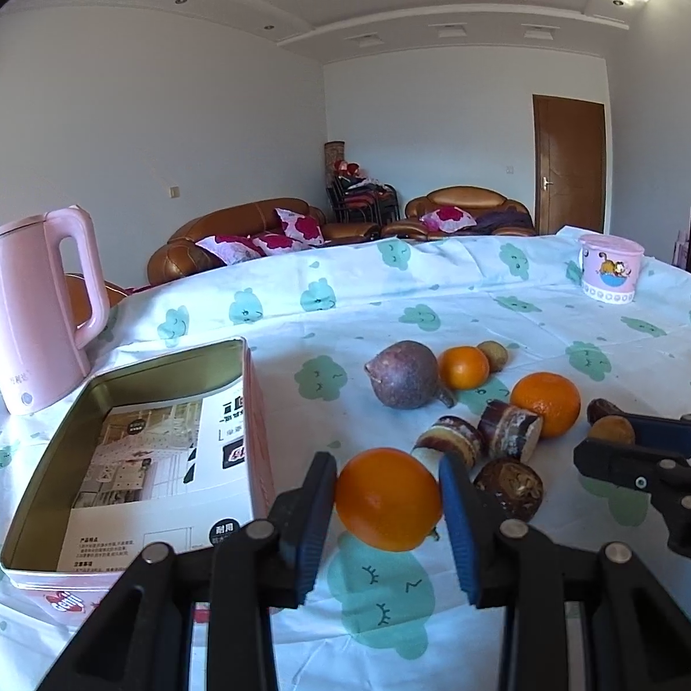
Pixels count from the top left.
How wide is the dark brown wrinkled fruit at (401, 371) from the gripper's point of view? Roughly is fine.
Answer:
About 4 centimetres.
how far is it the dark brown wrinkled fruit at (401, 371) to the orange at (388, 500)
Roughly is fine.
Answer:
About 13 centimetres.
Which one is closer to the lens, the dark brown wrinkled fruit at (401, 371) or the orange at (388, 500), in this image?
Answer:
The orange.
